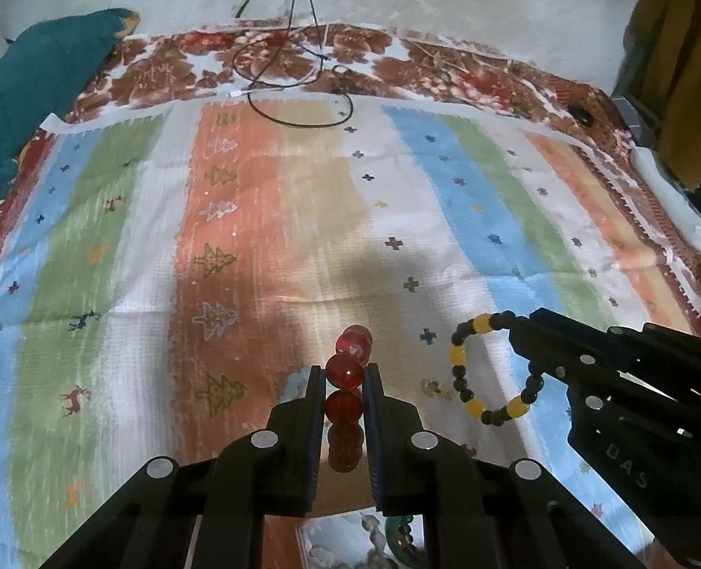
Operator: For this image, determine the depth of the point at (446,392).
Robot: That's 27.6 cm.
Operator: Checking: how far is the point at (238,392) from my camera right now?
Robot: I'd estimate 24.3 cm.
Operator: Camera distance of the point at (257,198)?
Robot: 36.9 cm, roughly.
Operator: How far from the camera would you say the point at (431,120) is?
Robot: 56.4 cm from the camera.
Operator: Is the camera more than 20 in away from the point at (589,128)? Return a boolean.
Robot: true
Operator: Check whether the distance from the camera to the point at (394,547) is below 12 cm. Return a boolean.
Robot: false
